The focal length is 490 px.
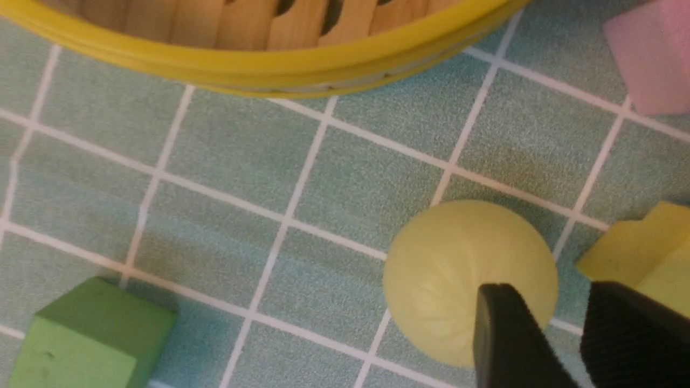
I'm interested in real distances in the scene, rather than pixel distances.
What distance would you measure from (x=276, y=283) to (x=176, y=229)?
0.043 metres

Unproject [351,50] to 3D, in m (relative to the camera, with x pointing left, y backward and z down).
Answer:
(0.001, -0.109, -0.034)

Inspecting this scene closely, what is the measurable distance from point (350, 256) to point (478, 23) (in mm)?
101

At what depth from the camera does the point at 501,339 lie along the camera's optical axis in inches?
3.36

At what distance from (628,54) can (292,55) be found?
111 mm

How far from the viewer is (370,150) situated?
179mm

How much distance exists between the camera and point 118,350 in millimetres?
154

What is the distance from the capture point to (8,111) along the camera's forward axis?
176 mm

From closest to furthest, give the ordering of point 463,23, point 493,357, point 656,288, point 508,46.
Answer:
point 493,357 < point 463,23 < point 656,288 < point 508,46

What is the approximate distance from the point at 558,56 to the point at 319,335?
0.135 meters

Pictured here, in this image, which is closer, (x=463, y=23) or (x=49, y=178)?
(x=463, y=23)

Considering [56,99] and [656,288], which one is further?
[56,99]

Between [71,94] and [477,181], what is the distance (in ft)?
0.491

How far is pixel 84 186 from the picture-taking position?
0.182 meters

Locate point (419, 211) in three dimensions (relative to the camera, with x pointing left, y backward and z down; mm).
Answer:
(-24, -181, 3)

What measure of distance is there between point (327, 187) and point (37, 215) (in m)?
0.109

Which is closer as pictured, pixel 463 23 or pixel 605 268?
pixel 463 23

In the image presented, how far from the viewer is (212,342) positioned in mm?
191

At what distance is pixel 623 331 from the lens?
9.9cm

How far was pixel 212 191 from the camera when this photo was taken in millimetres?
182

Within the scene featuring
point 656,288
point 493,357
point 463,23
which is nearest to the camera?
point 493,357

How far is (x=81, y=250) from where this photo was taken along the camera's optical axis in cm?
18.7

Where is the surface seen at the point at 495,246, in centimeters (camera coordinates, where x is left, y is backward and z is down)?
(-4.2, -14.8, 1.3)
